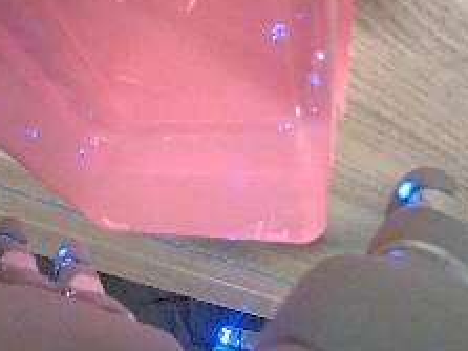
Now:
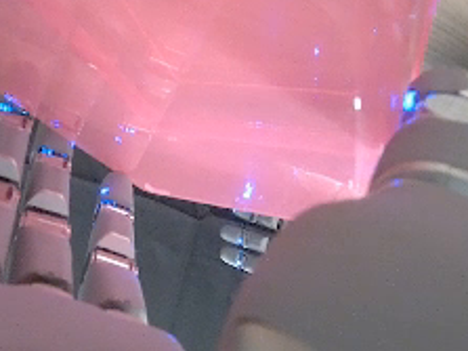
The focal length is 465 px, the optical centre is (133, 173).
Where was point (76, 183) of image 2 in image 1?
hidden
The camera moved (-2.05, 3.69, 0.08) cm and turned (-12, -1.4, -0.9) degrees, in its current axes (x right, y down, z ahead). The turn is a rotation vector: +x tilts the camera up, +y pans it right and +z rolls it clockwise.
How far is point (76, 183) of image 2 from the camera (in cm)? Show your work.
Same point in image 1: hidden, so can't triangulate
Depth by eye ≈ 79.2 cm
